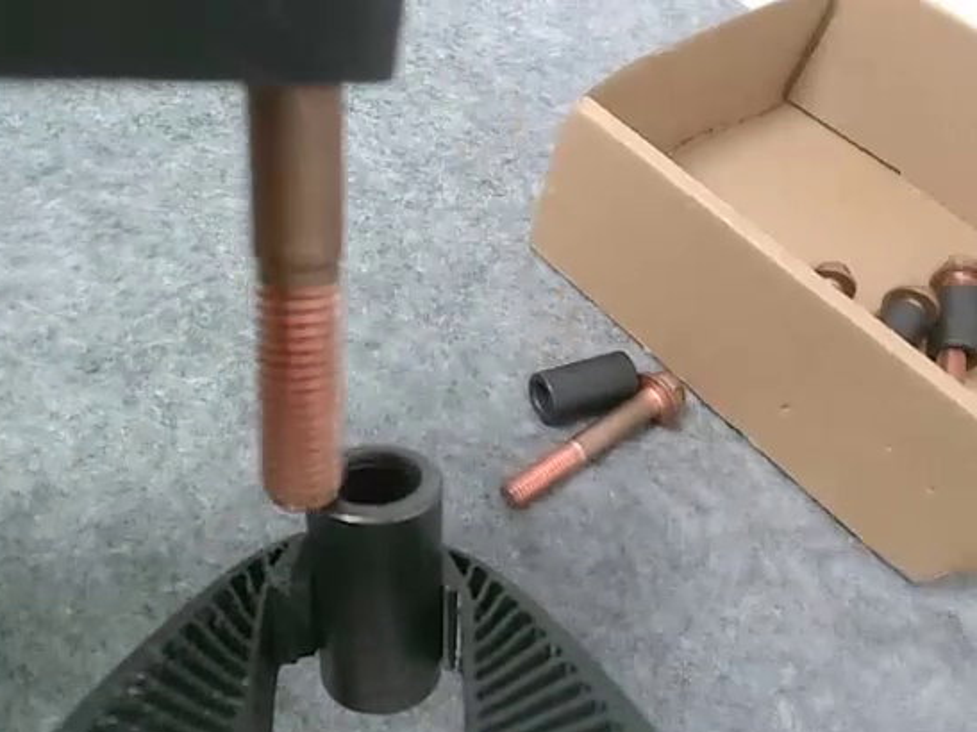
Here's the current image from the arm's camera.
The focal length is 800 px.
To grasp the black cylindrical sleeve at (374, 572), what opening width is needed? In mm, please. about 19 mm
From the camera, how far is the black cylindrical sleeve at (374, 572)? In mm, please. about 111 mm
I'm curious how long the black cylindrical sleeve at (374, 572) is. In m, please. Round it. about 0.04 m
